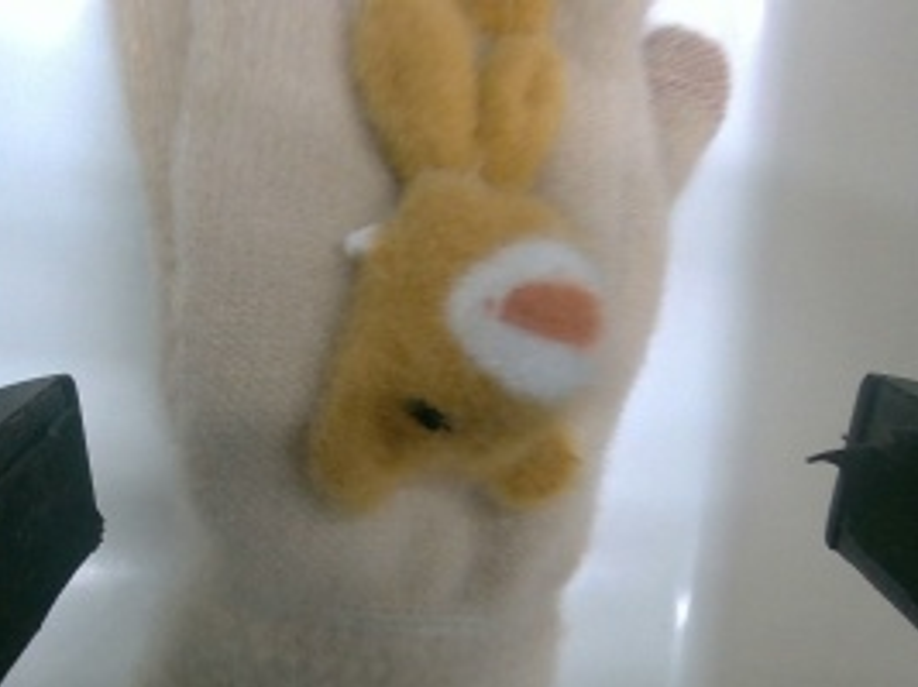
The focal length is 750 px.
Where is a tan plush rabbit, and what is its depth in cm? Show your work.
Pixel: (472, 331)
Edge pixels: (350, 245), (596, 271)
Span in pixels = sqrt((596 - 350)^2 + (271 - 245)^2) = 247 px
Actual span ≈ 3.2 cm
Depth = focal length * actual span / span in pixels = 750 * 3.2 / 247 = 9.7 cm
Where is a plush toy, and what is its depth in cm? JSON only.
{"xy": [397, 383], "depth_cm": 9.4}
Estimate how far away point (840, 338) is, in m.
0.185
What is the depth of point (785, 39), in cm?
16.8
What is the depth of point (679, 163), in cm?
15.3
